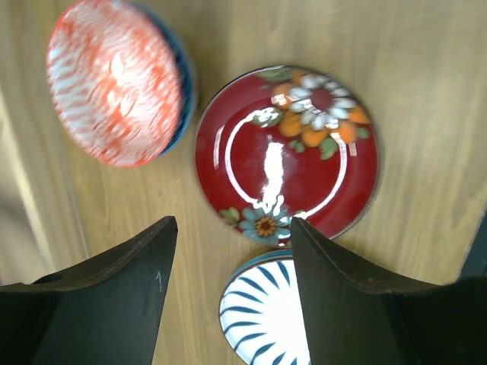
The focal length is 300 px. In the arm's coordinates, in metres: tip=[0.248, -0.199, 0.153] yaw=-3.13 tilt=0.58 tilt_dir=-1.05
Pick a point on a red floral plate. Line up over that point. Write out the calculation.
Red floral plate: at (286, 148)
Where the gripper would land: (281, 157)
Gap right in the image ~ 0.003 m
Gap up in the image ~ 0.008 m
Image right, in the arm's axes = (cos(yaw), sin(yaw)) = (cos(-3.13), sin(-3.13)) = (-1.000, -0.012)
Image up, in the arm's axes = (-sin(yaw), cos(yaw)) = (0.012, -1.000)
Move = gap right * image right + gap up * image up = 0.003 * (-1.000, -0.012) + 0.008 * (0.012, -1.000) = (-0.003, -0.008) m
Goal = tip + move = (0.248, -0.199) + (-0.003, -0.008) = (0.245, -0.207) m
Distance to move = sqrt((-0.003)**2 + (-0.008)**2) = 0.009 m
Already lined up (within 0.02 m)? 0.009 < 0.02, so yes
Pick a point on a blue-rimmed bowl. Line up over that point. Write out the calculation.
Blue-rimmed bowl: at (185, 65)
Where the gripper would land: (281, 157)
Gap right in the image ~ -0.061 m
Gap up in the image ~ 0.076 m
Image right, in the arm's axes = (cos(yaw), sin(yaw)) = (cos(-3.13), sin(-3.13)) = (-1.000, -0.012)
Image up, in the arm's axes = (-sin(yaw), cos(yaw)) = (0.012, -1.000)
Move = gap right * image right + gap up * image up = -0.061 * (-1.000, -0.012) + 0.076 * (0.012, -1.000) = (0.062, -0.075) m
Goal = tip + move = (0.248, -0.199) + (0.062, -0.075) = (0.310, -0.274) m
Distance to move = sqrt(0.062**2 + (-0.075)**2) = 0.097 m
Already lined up (within 0.02 m)? 0.097 >= 0.02, so no
